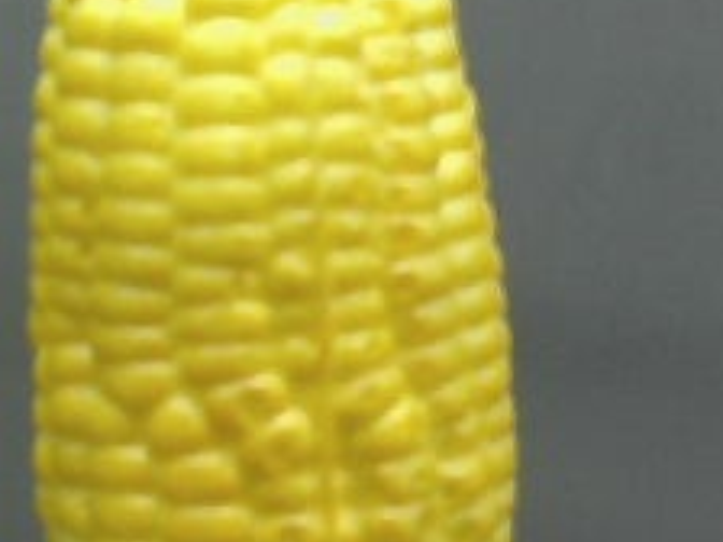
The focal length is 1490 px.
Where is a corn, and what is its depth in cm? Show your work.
Position in the image: (275, 459)
Edges: (35, 274), (499, 255)
Span in the image = √((499 - 35)² + (274 - 255)²) = 464 px
True span ≈ 4.2 cm
Depth = focal length · true span / span in the image = 1490 · 4.2 / 464 = 13.5 cm
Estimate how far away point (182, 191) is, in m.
0.127
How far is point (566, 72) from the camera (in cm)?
35.3
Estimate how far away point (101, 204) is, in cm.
13.0
